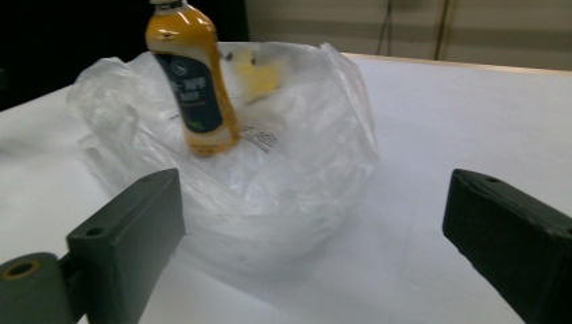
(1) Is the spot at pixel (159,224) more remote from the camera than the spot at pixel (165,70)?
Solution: no
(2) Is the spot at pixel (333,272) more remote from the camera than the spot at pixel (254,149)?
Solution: no
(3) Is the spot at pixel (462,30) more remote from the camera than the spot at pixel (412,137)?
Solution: yes
